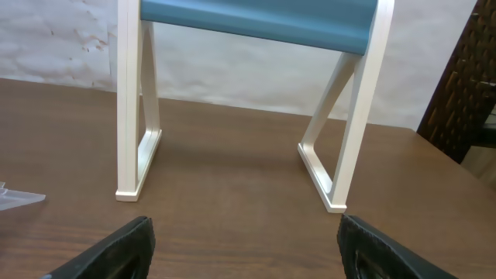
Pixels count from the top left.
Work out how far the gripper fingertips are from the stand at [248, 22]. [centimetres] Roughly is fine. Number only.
24
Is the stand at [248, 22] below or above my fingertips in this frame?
above
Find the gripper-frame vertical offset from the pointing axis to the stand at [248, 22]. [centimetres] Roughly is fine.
6 up
